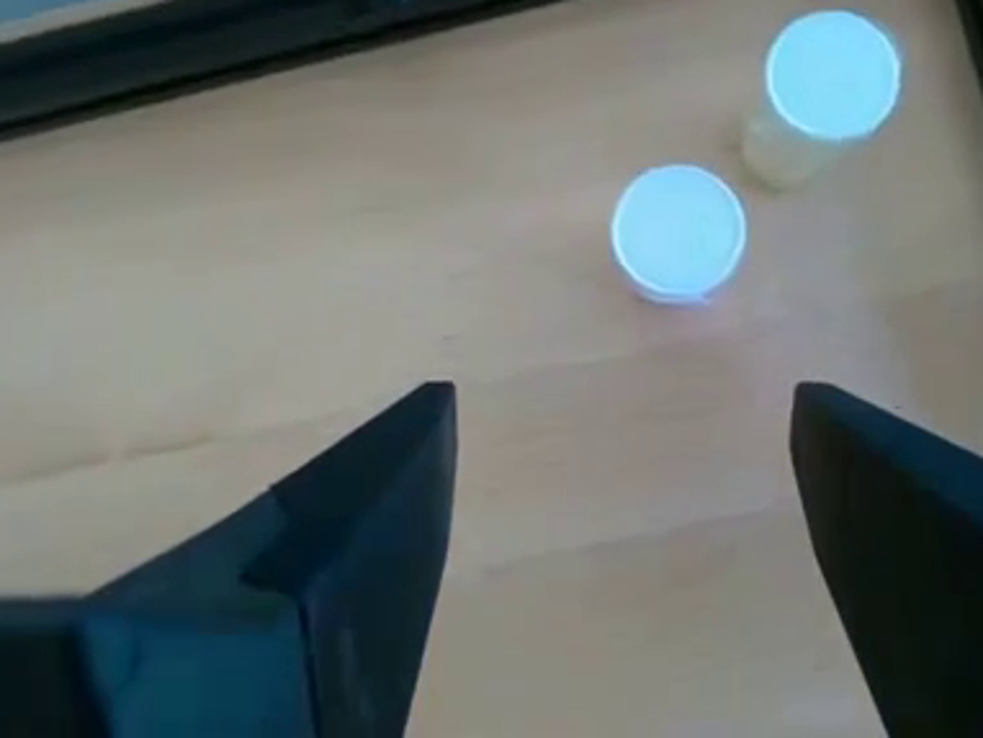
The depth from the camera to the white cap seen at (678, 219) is 17 cm.
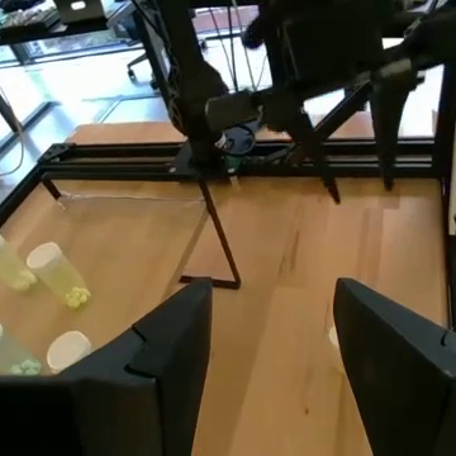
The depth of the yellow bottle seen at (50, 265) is 32 cm.
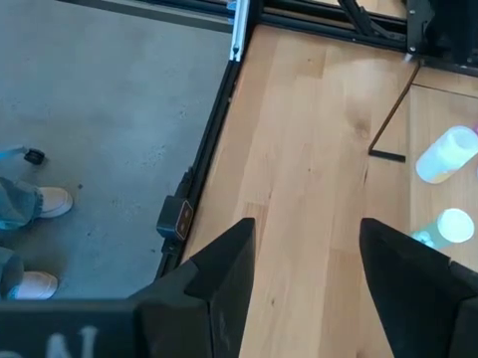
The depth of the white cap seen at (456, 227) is 25 cm.
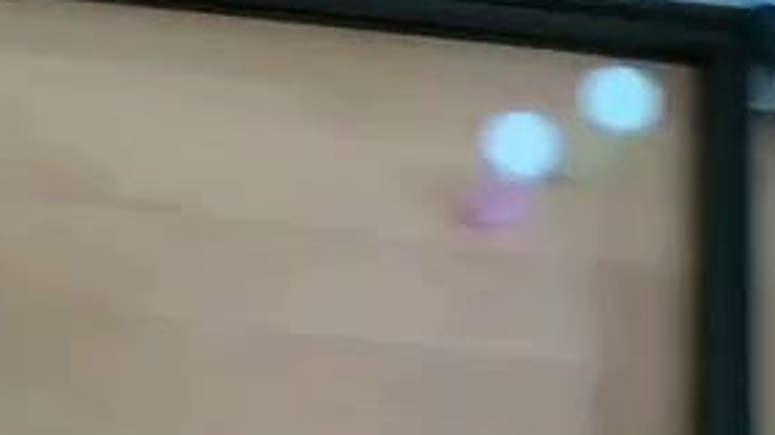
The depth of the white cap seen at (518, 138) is 34 cm.
